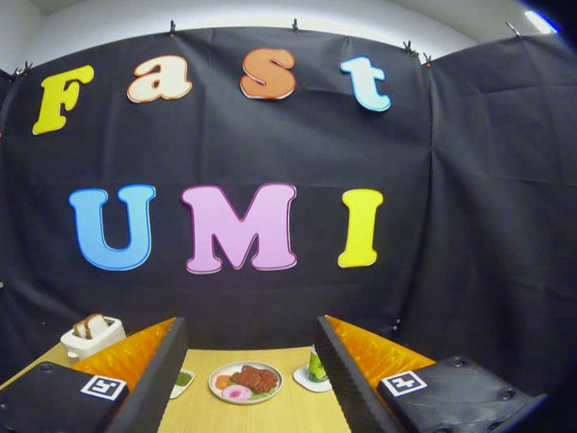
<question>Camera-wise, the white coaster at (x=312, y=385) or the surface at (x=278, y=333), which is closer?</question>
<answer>The white coaster at (x=312, y=385), it seems.</answer>
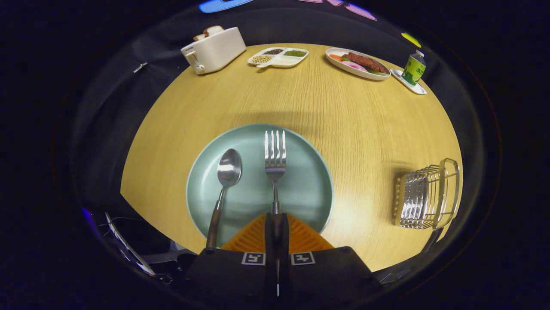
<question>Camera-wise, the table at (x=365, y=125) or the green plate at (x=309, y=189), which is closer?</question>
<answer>The green plate, it seems.</answer>
